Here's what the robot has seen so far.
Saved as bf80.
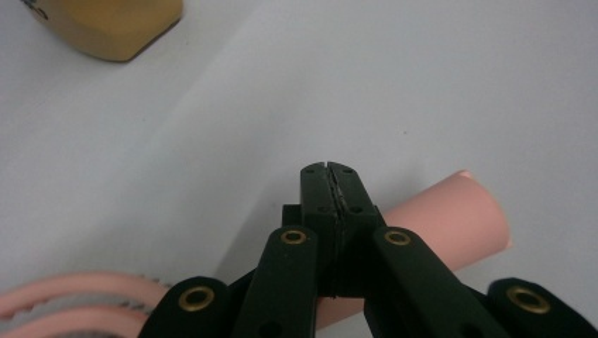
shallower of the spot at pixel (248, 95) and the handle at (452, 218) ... The handle at (452, 218).
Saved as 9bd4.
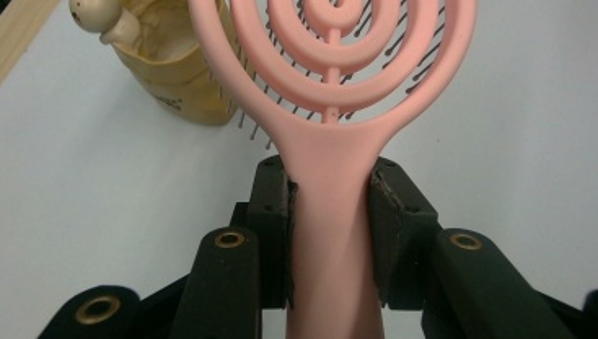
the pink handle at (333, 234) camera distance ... 90 mm.
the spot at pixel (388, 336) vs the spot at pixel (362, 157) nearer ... The spot at pixel (362, 157).
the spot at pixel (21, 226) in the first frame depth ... 131 mm.
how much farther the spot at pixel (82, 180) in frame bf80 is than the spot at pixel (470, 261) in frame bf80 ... 31 mm.
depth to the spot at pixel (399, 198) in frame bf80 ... 141 mm.
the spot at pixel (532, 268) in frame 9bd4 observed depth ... 203 mm.
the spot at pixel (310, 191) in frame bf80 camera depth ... 87 mm.
